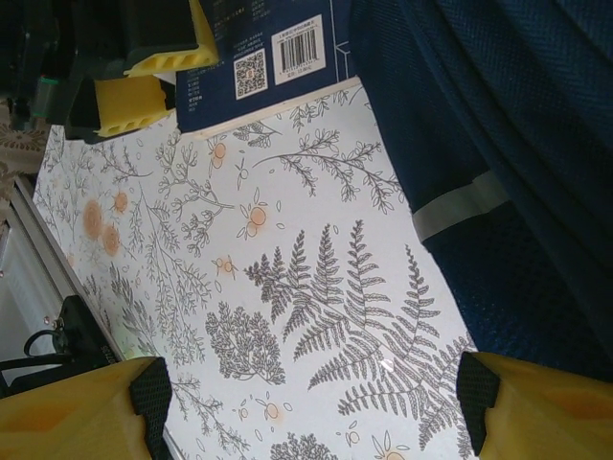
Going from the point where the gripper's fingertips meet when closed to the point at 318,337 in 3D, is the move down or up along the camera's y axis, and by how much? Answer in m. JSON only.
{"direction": "down", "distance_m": 0.026}

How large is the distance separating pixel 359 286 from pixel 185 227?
5.89 inches

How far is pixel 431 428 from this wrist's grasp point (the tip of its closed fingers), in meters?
0.115

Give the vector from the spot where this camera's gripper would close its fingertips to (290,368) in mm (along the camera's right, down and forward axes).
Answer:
(-12, 47, 130)

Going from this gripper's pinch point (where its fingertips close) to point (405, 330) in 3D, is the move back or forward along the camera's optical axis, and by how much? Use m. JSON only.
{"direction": "forward", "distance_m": 0.089}

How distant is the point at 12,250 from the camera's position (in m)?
0.488

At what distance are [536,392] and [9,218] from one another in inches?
24.68

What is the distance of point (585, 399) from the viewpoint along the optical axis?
0.231 feet

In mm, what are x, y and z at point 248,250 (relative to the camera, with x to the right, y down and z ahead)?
(-39, 14, 243)

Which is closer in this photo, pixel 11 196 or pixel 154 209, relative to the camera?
pixel 154 209

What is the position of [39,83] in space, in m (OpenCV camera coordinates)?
(-0.121, -0.065, 0.166)

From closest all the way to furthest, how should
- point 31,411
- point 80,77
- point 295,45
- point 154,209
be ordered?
point 31,411
point 80,77
point 295,45
point 154,209

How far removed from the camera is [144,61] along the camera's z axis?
0.176 m

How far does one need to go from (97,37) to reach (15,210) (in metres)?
0.449

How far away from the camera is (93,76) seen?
169mm

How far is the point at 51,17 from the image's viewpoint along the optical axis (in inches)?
5.80

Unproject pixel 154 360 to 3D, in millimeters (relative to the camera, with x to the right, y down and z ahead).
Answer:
(-36, 30, 86)

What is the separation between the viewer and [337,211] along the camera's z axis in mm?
204

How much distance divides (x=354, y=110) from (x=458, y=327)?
11.9cm

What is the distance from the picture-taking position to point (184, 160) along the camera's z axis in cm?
28.1

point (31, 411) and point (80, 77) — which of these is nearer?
point (31, 411)

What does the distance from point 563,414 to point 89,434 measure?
0.080m

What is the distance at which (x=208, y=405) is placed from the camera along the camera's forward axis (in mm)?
268

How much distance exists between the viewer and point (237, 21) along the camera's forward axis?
0.751ft

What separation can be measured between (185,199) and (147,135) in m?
0.075

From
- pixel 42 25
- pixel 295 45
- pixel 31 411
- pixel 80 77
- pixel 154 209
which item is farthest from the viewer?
pixel 154 209
